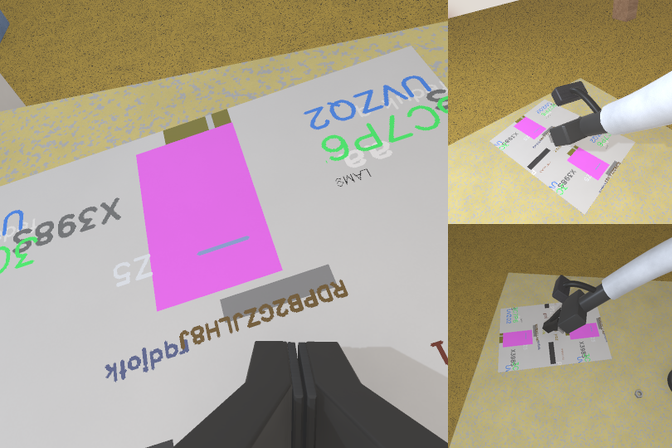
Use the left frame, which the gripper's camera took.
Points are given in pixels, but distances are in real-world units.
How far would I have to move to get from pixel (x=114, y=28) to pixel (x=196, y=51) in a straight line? The straight-line distance between pixel (x=114, y=28) and pixel (x=196, y=51) is 40.2 cm.
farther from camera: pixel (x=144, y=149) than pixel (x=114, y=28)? no
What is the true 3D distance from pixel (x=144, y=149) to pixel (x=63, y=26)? Going straight from pixel (x=144, y=149) to pixel (x=63, y=26) covers 180.3 cm.
